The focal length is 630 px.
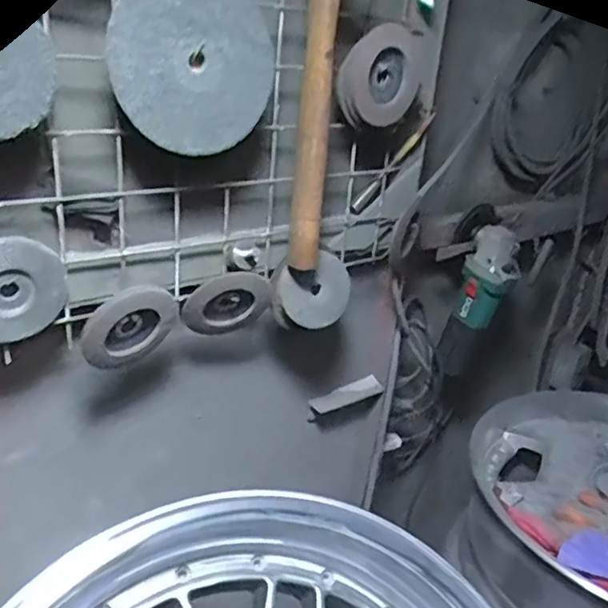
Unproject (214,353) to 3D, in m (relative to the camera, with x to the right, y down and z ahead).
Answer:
(-0.104, 0.057, 0.736)

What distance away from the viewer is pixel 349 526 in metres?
0.538

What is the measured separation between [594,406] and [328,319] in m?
0.576

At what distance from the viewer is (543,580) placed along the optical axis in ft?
2.518

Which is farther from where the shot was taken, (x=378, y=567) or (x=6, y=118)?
(x=378, y=567)

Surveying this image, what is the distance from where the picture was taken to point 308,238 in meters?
0.652

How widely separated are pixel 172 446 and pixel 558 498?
0.528m

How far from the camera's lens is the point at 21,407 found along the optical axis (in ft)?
2.057

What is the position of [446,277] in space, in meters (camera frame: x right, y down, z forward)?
(0.231, -0.043, 1.019)

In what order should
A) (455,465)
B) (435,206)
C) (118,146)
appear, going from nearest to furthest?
(118,146)
(435,206)
(455,465)

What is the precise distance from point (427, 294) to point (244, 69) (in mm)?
608

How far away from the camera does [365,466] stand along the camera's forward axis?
35.90 inches

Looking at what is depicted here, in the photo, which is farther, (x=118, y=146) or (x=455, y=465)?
(x=455, y=465)

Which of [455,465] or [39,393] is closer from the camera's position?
[39,393]

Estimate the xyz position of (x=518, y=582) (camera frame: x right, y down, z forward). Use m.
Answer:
(0.276, 0.359, 0.810)

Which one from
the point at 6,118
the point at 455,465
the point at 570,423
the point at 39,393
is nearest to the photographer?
the point at 6,118

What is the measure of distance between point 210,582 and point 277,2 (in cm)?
51.9

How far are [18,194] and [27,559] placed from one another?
417 millimetres

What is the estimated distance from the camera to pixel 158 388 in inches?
28.08

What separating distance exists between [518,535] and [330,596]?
345 millimetres

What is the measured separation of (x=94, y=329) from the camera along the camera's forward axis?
0.560 meters

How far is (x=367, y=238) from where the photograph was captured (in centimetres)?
75.8

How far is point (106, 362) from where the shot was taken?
58.9cm
